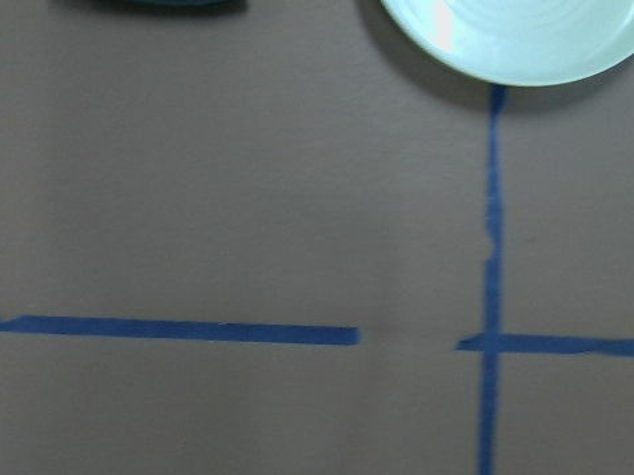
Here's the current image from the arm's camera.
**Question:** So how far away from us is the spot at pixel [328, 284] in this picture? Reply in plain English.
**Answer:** Its depth is about 0.338 m.

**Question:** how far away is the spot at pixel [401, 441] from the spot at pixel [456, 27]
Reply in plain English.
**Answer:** It comes to 0.234 m.

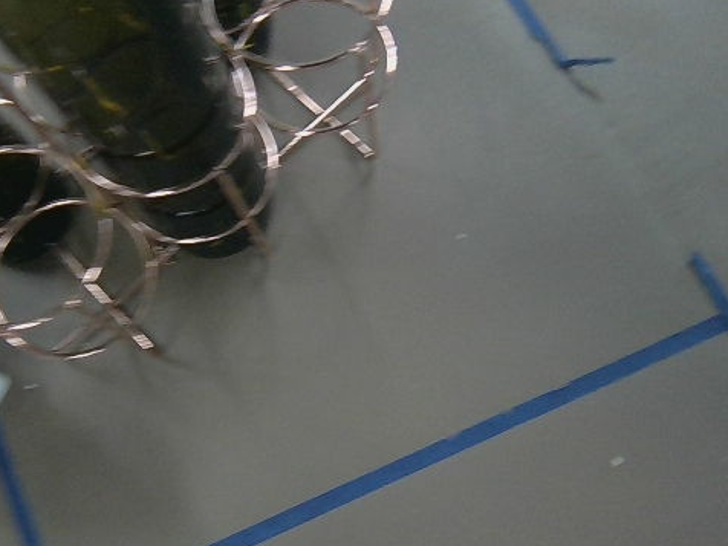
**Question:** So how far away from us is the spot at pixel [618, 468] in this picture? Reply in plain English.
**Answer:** Its depth is about 0.395 m.

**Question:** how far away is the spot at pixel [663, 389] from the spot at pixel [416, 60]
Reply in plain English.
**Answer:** It comes to 0.247 m.

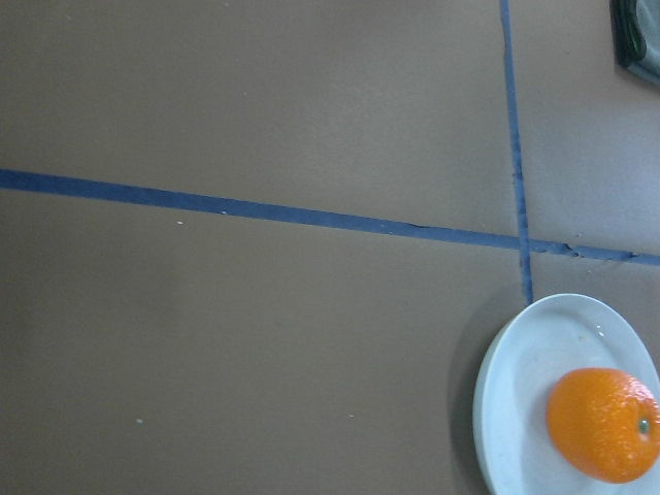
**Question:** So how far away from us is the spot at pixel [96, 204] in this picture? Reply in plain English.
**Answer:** Its depth is about 0.267 m.

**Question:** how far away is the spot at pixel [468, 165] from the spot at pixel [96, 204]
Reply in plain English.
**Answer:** It comes to 0.257 m.

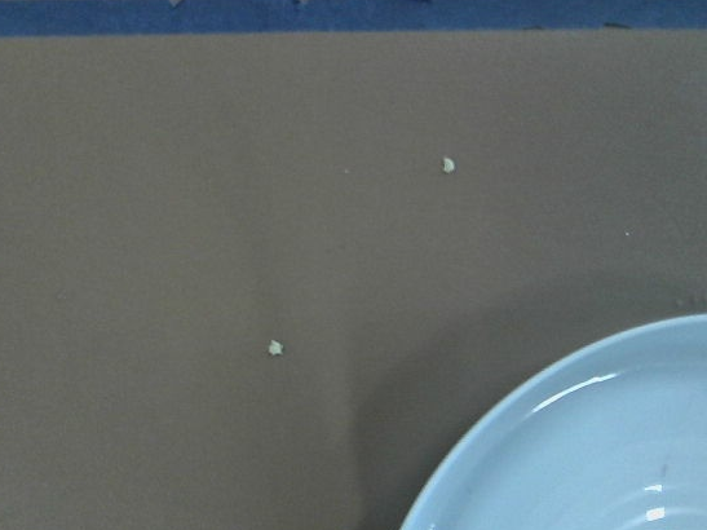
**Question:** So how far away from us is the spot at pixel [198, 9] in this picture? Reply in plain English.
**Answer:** Its depth is about 0.172 m.

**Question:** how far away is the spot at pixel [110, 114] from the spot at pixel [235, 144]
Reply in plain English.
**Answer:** It comes to 0.035 m.

